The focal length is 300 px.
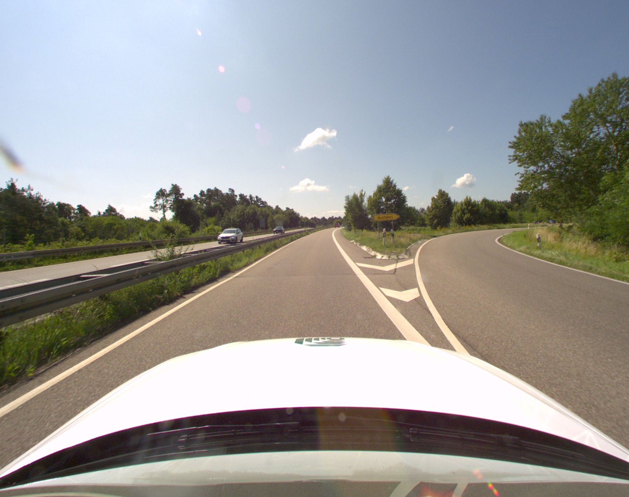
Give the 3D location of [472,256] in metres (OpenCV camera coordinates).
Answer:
(7.20, 0.31, 14.00)

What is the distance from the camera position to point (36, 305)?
12.9 ft

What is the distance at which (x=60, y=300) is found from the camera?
437cm

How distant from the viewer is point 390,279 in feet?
28.1

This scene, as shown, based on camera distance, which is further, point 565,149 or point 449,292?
point 565,149

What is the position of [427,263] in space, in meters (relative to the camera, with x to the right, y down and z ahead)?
(4.30, 0.53, 11.75)

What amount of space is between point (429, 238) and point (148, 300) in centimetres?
2580

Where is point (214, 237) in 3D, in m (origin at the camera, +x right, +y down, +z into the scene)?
(-12.10, -1.40, 36.78)

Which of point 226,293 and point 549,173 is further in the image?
point 549,173

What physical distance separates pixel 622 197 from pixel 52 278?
29.1m

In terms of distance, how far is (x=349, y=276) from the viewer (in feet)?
30.4

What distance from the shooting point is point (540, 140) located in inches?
1165

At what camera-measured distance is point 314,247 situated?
21.9m

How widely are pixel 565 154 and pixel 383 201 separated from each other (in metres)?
18.3

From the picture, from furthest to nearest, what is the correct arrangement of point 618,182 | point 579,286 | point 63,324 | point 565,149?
point 565,149 → point 618,182 → point 579,286 → point 63,324

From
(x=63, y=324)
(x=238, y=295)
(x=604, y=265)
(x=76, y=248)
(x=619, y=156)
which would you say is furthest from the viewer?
(x=619, y=156)

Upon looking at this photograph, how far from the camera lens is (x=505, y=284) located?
25.2 feet

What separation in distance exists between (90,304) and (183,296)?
201 centimetres

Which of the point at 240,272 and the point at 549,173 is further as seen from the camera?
the point at 549,173

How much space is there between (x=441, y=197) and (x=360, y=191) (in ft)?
98.1

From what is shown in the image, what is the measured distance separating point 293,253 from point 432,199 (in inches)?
2330

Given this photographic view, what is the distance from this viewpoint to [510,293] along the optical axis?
668cm

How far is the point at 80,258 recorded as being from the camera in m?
17.1
